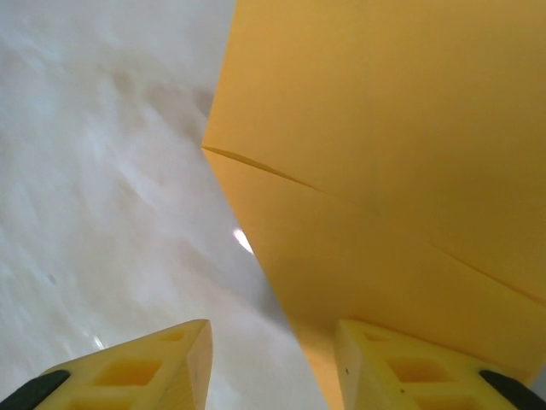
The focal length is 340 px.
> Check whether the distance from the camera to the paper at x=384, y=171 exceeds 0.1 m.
No
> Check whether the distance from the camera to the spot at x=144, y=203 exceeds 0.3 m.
No
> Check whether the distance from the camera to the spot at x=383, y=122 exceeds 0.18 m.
No
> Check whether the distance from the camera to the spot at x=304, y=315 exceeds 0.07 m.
Yes
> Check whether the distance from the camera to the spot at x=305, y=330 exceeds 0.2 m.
No
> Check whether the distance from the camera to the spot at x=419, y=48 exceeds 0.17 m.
No
